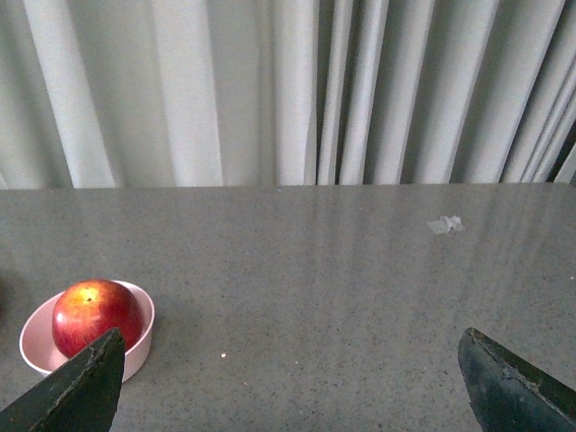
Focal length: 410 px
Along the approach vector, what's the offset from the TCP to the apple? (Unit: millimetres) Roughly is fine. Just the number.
193
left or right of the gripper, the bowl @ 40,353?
left
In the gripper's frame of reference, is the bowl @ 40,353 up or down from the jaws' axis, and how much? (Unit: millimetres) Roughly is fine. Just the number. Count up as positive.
-198
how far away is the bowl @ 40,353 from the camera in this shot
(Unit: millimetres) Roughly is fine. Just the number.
369
